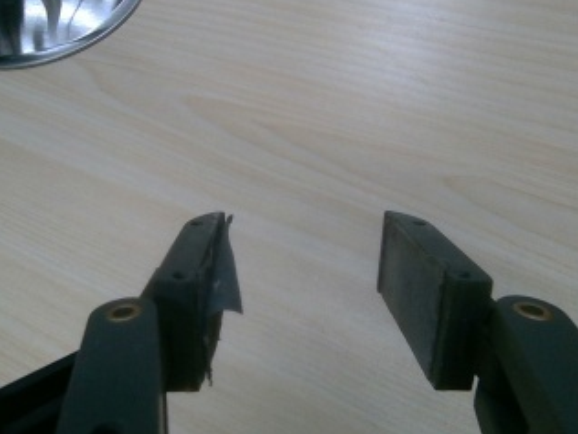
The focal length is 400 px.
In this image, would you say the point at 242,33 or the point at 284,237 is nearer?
the point at 284,237

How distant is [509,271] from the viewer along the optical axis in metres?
0.174

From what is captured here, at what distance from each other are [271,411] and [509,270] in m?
0.115

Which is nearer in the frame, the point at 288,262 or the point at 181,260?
the point at 181,260

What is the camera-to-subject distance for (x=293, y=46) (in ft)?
0.751

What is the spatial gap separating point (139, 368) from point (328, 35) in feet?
0.711

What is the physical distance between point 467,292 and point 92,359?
0.236ft

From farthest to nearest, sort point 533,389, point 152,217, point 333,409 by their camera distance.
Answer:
point 152,217 > point 333,409 > point 533,389

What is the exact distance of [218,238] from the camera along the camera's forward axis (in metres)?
0.120

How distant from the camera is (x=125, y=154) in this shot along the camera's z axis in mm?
206

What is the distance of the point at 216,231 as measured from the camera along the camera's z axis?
121 mm

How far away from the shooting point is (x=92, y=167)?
203 mm

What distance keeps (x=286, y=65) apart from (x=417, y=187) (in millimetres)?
101

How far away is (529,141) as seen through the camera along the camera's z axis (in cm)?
20.1

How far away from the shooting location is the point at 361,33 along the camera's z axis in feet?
0.751

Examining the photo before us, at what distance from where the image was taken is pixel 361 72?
219 millimetres

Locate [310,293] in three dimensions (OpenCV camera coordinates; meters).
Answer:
(0.009, 0.033, 0.171)

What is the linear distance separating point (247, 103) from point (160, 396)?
181 millimetres

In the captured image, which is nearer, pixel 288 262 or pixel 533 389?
pixel 533 389

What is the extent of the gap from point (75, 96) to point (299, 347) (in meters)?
0.188

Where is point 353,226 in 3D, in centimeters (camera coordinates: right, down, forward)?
(3.0, 0.4, 18.5)

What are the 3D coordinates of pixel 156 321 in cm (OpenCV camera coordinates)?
(-2.5, 2.0, 7.4)

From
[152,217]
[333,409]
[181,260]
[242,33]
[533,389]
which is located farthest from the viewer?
[242,33]
